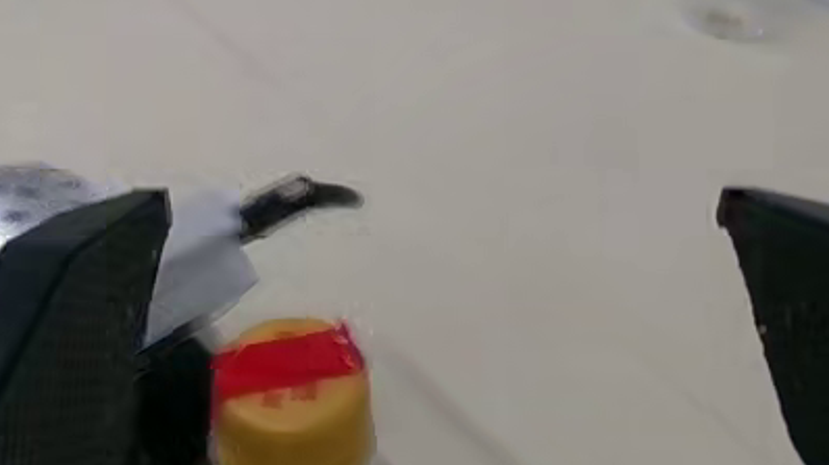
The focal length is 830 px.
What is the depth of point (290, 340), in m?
0.169
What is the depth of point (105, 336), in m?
0.081
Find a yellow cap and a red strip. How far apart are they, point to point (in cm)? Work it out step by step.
Yellow cap: at (292, 447), depth ≈ 15.2 cm
Red strip: at (286, 363), depth ≈ 16.3 cm
Difference across the image ≈ 1.2 cm
Depth difference = 16.3 - 15.2 = 1.1 cm
Straight-line distance = √(difference across the image² + depth difference²) = √(1.2² + 1.1²) = 1.6 cm
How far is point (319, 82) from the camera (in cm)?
54.1
